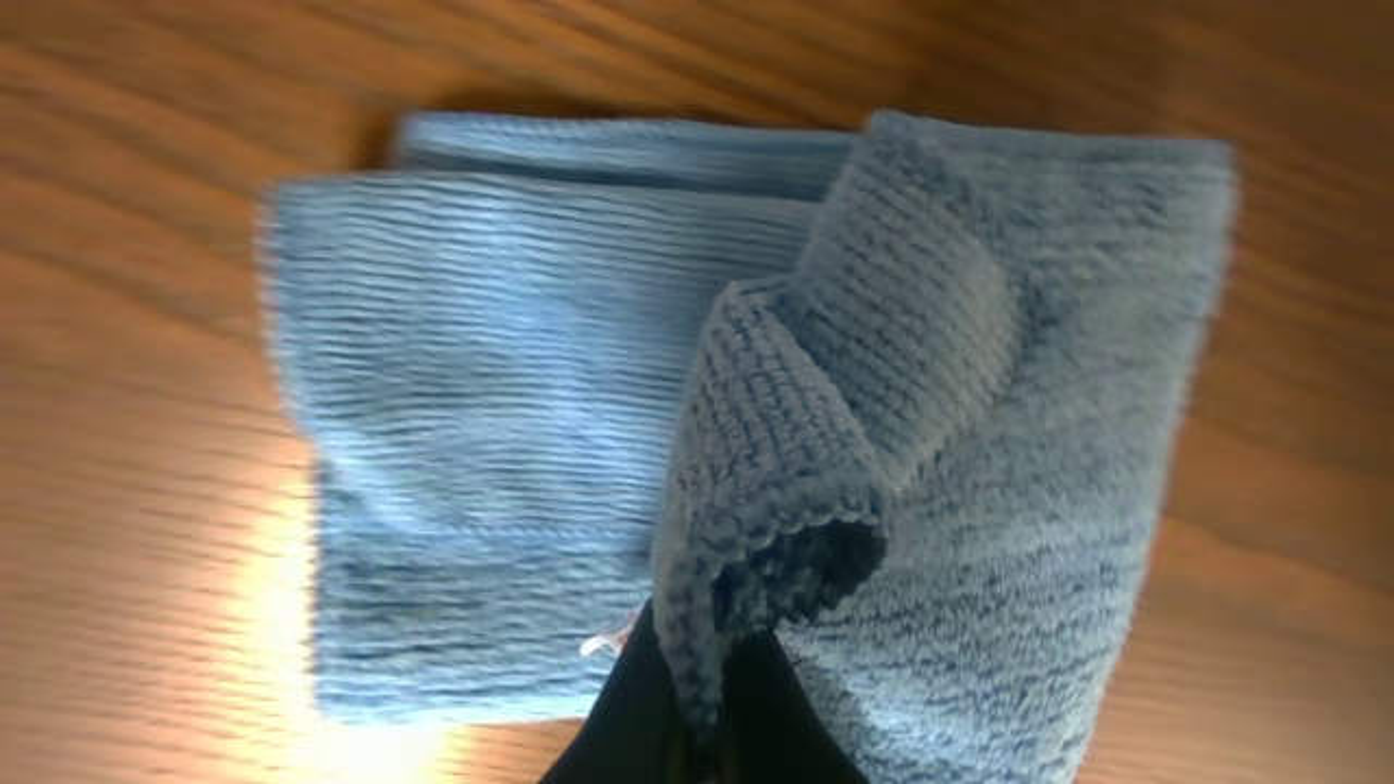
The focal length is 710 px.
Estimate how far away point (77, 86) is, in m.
0.12
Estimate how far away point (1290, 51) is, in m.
0.15
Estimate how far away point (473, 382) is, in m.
0.14
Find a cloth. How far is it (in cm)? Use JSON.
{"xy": [878, 417], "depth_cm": 11.8}
